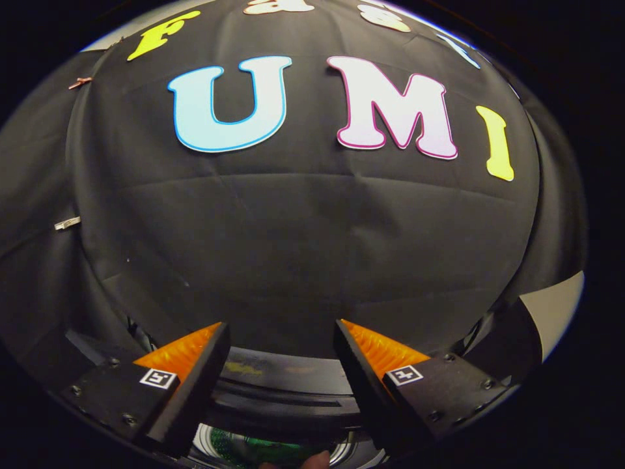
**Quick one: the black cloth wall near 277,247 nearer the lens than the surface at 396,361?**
No.

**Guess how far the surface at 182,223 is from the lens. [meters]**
~0.412 m.

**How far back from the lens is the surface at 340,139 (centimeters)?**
~36.7 cm.

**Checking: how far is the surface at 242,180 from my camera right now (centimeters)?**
~38.8 cm.

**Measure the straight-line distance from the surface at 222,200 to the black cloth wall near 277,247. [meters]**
~0.160 m.

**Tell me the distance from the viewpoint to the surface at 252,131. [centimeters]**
~35.4 cm.

